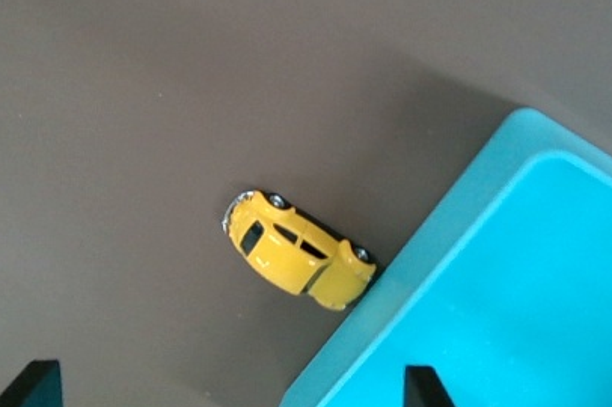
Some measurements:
Question: I'm about to grab the car seen at [288, 246]. How wide is it? [m] Round it.
Answer: About 0.05 metres, judging by the image.

Question: Please tell me how long the car seen at [288, 246] is. [m] Round it.
Answer: 0.11 metres or so.

